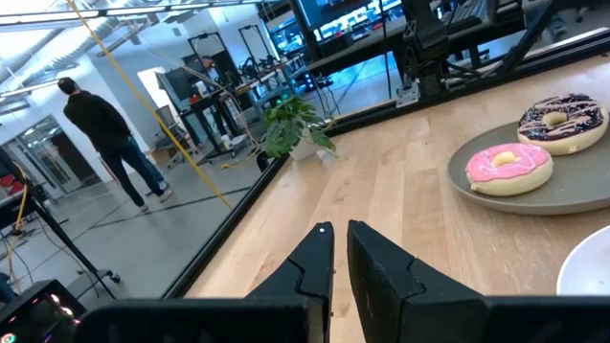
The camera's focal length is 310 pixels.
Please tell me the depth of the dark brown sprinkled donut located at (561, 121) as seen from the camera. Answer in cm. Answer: ~36.2 centimeters
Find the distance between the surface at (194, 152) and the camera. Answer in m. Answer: ~4.636 meters
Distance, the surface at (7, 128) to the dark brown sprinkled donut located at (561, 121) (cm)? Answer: ~616.0 centimeters
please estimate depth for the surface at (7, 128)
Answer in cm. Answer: ~444.9 centimeters
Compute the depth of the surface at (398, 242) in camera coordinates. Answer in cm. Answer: ~35.8 centimeters
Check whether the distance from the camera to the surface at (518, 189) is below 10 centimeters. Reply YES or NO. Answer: NO
